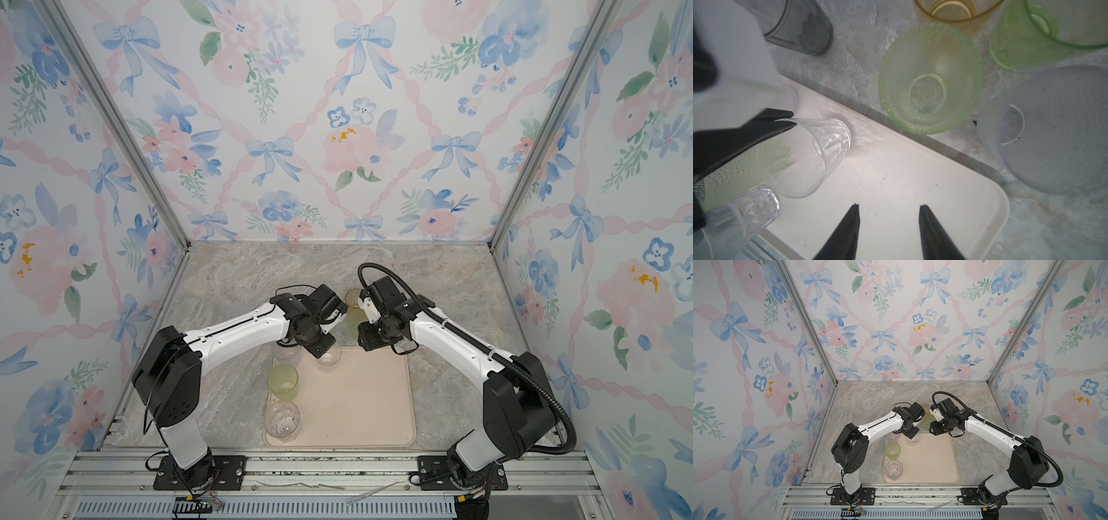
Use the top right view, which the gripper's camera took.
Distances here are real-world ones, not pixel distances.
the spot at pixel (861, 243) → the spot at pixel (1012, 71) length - 11.5 in.
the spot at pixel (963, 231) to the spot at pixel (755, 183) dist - 11.2 in.
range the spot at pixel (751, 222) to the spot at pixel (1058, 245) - 15.6 in.
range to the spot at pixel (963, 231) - 7.2 in.
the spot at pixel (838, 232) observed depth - 2.7 in.
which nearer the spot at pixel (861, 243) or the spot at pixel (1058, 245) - The spot at pixel (1058, 245).
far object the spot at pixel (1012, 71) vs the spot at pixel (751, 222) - The spot at pixel (751, 222).
